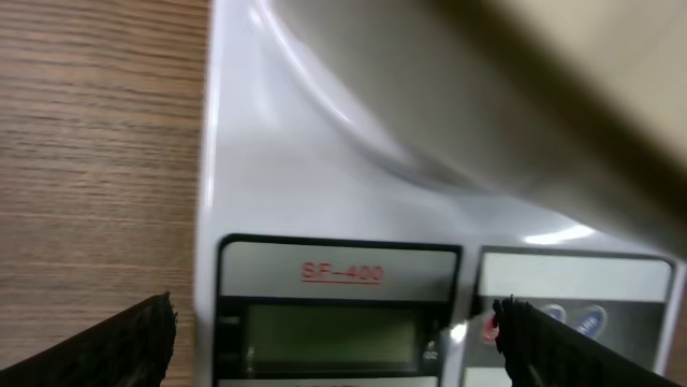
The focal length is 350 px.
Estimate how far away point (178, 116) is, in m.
0.11
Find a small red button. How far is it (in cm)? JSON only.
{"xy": [493, 327], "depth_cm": 10.5}
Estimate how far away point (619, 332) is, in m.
0.11
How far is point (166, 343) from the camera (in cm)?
9.3
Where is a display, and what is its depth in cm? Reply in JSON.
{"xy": [327, 335], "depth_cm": 9.8}
